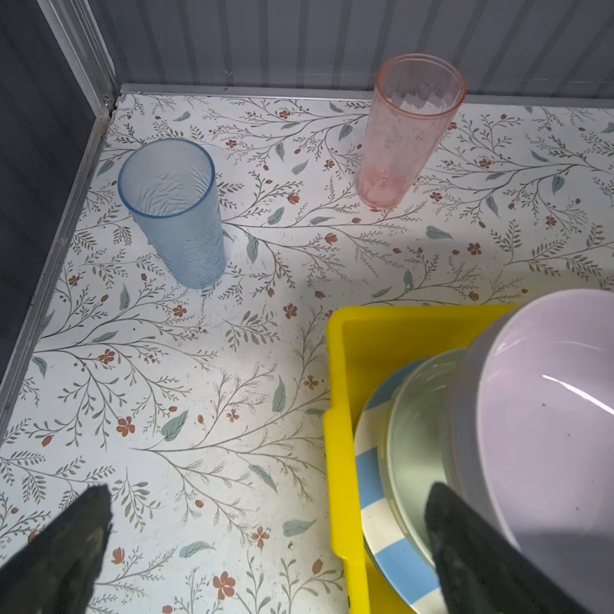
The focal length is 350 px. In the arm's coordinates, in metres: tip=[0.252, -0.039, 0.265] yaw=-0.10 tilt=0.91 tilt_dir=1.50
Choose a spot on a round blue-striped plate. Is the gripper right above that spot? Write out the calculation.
Round blue-striped plate: at (412, 576)
Spot straight below the gripper: (271, 489)
Offset right in the picture ≈ 0.104 m
Offset up in the picture ≈ -0.054 m
Picture right, in the arm's axes = (cos(yaw), sin(yaw)) = (cos(-0.10), sin(-0.10)) = (0.995, -0.100)
Picture up, in the arm's axes = (-sin(yaw), cos(yaw)) = (0.100, 0.995)
Move = offset right × picture right + offset up × picture up = 0.104 × (0.995, -0.100) + (-0.054) × (0.100, 0.995) = (0.098, -0.064) m
New position = tip + move = (0.252, -0.039) + (0.098, -0.064) = (0.350, -0.103) m
Length of the move = √(0.098² + (-0.064)²) = 0.117 m
Lined up (within 0.02 m)? 0.117 ≥ 0.02, so no
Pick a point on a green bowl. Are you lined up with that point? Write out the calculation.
Green bowl: at (412, 465)
Spot straight below the gripper: (271, 489)
Offset right in the picture ≈ 0.094 m
Offset up in the picture ≈ 0.014 m
Picture right, in the arm's axes = (cos(yaw), sin(yaw)) = (cos(-0.10), sin(-0.10)) = (0.995, -0.100)
Picture up, in the arm's axes = (-sin(yaw), cos(yaw)) = (0.100, 0.995)
Move = offset right × picture right + offset up × picture up = 0.094 × (0.995, -0.100) + 0.014 × (0.100, 0.995) = (0.095, 0.005) m
New position = tip + move = (0.252, -0.039) + (0.095, 0.005) = (0.347, -0.034) m
Length of the move = √(0.095² + 0.005²) = 0.095 m
Lined up (within 0.02 m)? 0.095 ≥ 0.02, so no
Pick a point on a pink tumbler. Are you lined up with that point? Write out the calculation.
Pink tumbler: at (418, 96)
Spot straight below the gripper: (271, 489)
Offset right in the picture ≈ 0.163 m
Offset up in the picture ≈ 0.351 m
Picture right, in the arm's axes = (cos(yaw), sin(yaw)) = (cos(-0.10), sin(-0.10)) = (0.995, -0.100)
Picture up, in the arm's axes = (-sin(yaw), cos(yaw)) = (0.100, 0.995)
Move = offset right × picture right + offset up × picture up = 0.163 × (0.995, -0.100) + 0.351 × (0.100, 0.995) = (0.197, 0.333) m
New position = tip + move = (0.252, -0.039) + (0.197, 0.333) = (0.449, 0.294) m
Length of the move = √(0.197² + 0.333²) = 0.387 m
Lined up (within 0.02 m)? 0.387 ≥ 0.02, so no
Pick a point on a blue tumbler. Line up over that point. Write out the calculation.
Blue tumbler: at (166, 182)
Spot straight below the gripper: (271, 489)
Offset right in the picture ≈ -0.101 m
Offset up in the picture ≈ 0.261 m
Picture right, in the arm's axes = (cos(yaw), sin(yaw)) = (cos(-0.10), sin(-0.10)) = (0.995, -0.100)
Picture up, in the arm's axes = (-sin(yaw), cos(yaw)) = (0.100, 0.995)
Move = offset right × picture right + offset up × picture up = -0.101 × (0.995, -0.100) + 0.261 × (0.100, 0.995) = (-0.074, 0.270) m
New position = tip + move = (0.252, -0.039) + (-0.074, 0.270) = (0.178, 0.231) m
Length of the move = √((-0.074)² + 0.270²) = 0.280 m
Lined up before moving (within 0.02 m)? 0.280 ≥ 0.02, so no
